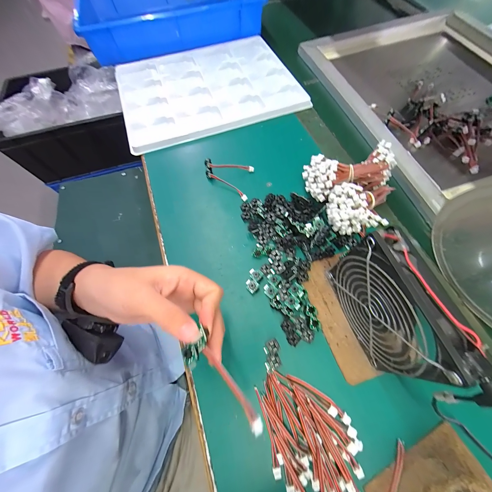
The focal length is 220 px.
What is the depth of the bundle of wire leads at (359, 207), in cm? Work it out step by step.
Edge pixels: (329, 193), (389, 193)
True size ≈ 8.3 cm
Size in pixels = 389 − 329 = 60 px
Distance = focal length × true size / size in pixels = 220 × 8.3 / 60 = 30.4 cm
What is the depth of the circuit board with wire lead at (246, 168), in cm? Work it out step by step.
Edge pixels: (205, 165), (253, 166)
True size ≈ 8.0 cm
Size in pixels = √((253 − 205)² + (166 − 165)²) = 48 px
Distance = focal length × true size / size in pixels = 220 × 8.0 / 48 = 36.7 cm
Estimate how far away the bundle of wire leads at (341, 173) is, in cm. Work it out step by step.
Edge pixels: (304, 183), (397, 163)
True size ≈ 14.0 cm
Size in pixels = √((397 − 304)² + (183 − 163)²) = 95 px
Distance = focal length × true size / size in pixels = 220 × 14.0 / 95 = 32.4 cm
